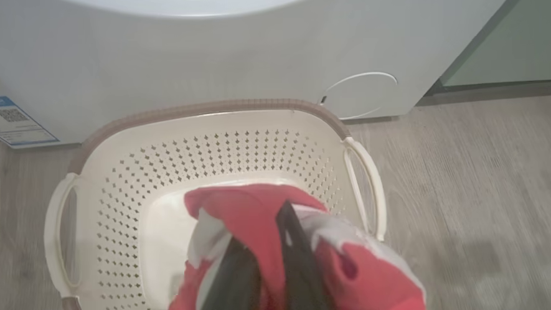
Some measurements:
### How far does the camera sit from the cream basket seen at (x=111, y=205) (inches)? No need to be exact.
15 in.

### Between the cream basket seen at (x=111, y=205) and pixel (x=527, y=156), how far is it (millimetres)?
705 mm.

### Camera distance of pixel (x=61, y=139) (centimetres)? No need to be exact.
44 cm.

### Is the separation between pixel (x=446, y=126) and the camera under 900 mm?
Yep.

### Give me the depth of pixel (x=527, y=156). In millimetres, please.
561 mm.

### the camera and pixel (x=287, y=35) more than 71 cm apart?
Nope.

